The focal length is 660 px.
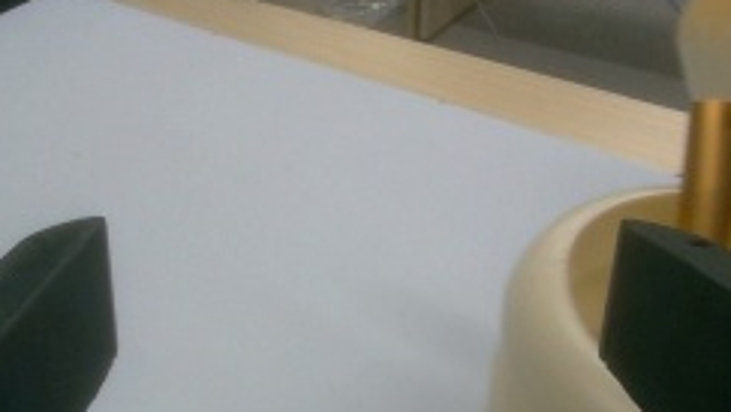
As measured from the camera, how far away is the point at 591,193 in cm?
34.7

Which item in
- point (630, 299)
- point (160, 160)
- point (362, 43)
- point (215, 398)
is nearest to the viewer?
point (630, 299)

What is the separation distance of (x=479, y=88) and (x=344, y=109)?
10.9 centimetres

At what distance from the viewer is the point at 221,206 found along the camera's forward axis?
13.56 inches

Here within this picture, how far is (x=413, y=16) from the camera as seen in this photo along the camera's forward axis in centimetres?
185.3

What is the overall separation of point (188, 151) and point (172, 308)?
123 mm

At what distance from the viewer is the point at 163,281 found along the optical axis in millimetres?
303

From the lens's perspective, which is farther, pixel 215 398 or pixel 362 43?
pixel 362 43

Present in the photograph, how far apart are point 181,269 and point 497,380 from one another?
6.72 inches

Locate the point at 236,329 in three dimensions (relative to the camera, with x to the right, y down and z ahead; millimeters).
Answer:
(-57, 54, 281)

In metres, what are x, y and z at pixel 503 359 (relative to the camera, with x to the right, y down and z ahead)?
(0.040, 0.045, 0.195)

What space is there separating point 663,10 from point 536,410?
2.13m

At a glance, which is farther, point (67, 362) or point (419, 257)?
point (419, 257)

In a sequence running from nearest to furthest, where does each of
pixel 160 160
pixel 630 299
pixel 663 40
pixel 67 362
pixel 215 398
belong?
pixel 67 362
pixel 630 299
pixel 215 398
pixel 160 160
pixel 663 40

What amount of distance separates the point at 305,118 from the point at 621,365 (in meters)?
0.33

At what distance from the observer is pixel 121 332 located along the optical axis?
0.28m

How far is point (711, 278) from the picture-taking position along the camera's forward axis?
0.08 metres

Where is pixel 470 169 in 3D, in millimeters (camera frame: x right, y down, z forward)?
(56, -20, 364)

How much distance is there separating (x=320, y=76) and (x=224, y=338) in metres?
0.22

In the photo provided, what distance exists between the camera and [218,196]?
35.0cm

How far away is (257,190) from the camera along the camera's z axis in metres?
0.35

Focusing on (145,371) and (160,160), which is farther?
(160,160)

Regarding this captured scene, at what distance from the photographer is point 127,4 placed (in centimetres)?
59.1
